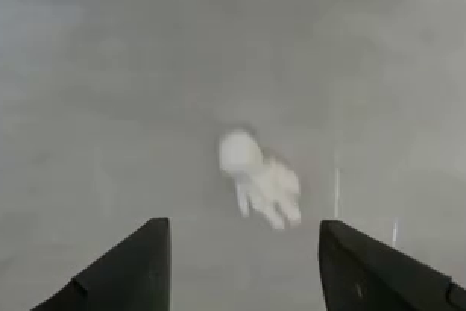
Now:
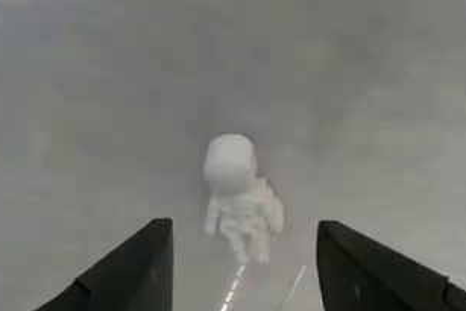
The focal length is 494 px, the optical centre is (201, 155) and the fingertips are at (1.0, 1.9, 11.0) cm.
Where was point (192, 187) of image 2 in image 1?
[213, 178]
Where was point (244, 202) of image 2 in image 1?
[263, 180]
